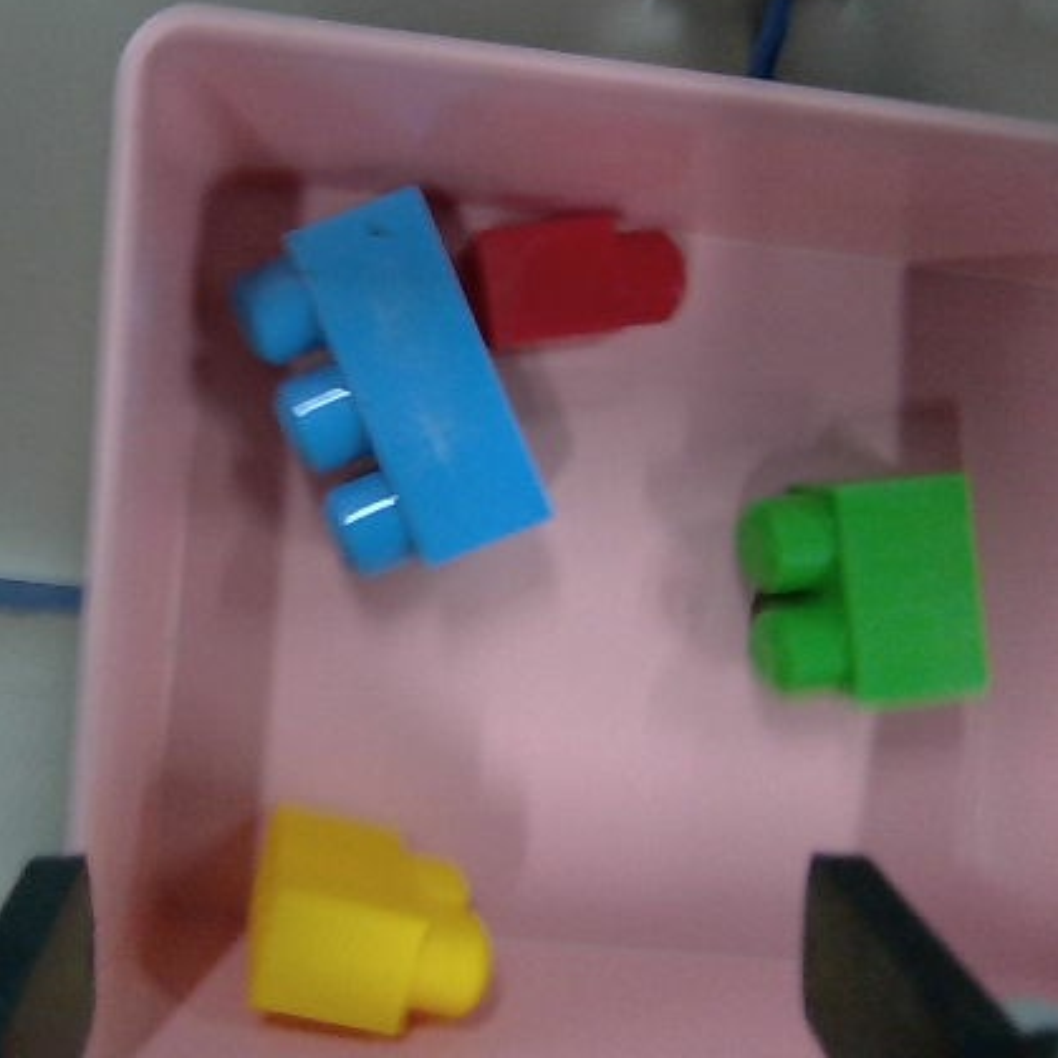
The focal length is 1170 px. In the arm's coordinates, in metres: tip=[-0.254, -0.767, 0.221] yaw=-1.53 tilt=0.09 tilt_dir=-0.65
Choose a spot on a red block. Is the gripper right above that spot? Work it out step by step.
Red block: pixel (569, 276)
Going straight down, the gripper lands at: (366, 609)
Error right in the picture ≈ 0.058 m
Error up in the picture ≈ 0.103 m
Picture right, in the arm's axes = (cos(yaw), sin(yaw)) = (cos(-1.53), sin(-1.53)) = (0.041, -0.999)
Picture up, in the arm's axes = (-sin(yaw), cos(yaw)) = (0.999, 0.041)
Move = error right × picture right + error up × picture up = 0.058 × (0.041, -0.999) + 0.103 × (0.999, 0.041) = (0.105, -0.054) m
Goal = tip + move = (-0.254, -0.767) + (0.105, -0.054) = (-0.149, -0.821) m
Length of the move = √(0.105² + (-0.054)²) = 0.118 m
Lined up (within 0.02 m)? 0.118 ≥ 0.02, so no
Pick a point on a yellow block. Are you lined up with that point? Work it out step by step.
Yellow block: pixel (367, 933)
Going straight down, the gripper lands at: (366, 609)
Error right in the picture ≈ -0.005 m
Error up in the picture ≈ -0.072 m
Picture right, in the arm's axes = (cos(yaw), sin(yaw)) = (cos(-1.53), sin(-1.53)) = (0.041, -0.999)
Picture up, in the arm's axes = (-sin(yaw), cos(yaw)) = (0.999, 0.041)
Move = error right × picture right + error up × picture up = -0.005 × (0.041, -0.999) + (-0.072) × (0.999, 0.041) = (-0.072, 0.002) m
Goal = tip + move = (-0.254, -0.767) + (-0.072, 0.002) = (-0.326, -0.765) m
Length of the move = √((-0.072)² + 0.002²) = 0.072 m
Lined up (within 0.02 m)? 0.072 ≥ 0.02, so no
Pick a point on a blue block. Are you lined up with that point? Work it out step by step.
Blue block: pixel (405, 395)
Going straight down, the gripper lands at: (366, 609)
Error right in the picture ≈ 0.009 m
Error up in the picture ≈ 0.069 m
Picture right, in the arm's axes = (cos(yaw), sin(yaw)) = (cos(-1.53), sin(-1.53)) = (0.041, -0.999)
Picture up, in the arm's axes = (-sin(yaw), cos(yaw)) = (0.999, 0.041)
Move = error right × picture right + error up × picture up = 0.009 × (0.041, -0.999) + 0.069 × (0.999, 0.041) = (0.069, -0.006) m
Goal = tip + move = (-0.254, -0.767) + (0.069, -0.006) = (-0.185, -0.773) m
Length of the move = √(0.069² + (-0.006)²) = 0.069 m
Lined up (within 0.02 m)? 0.069 ≥ 0.02, so no
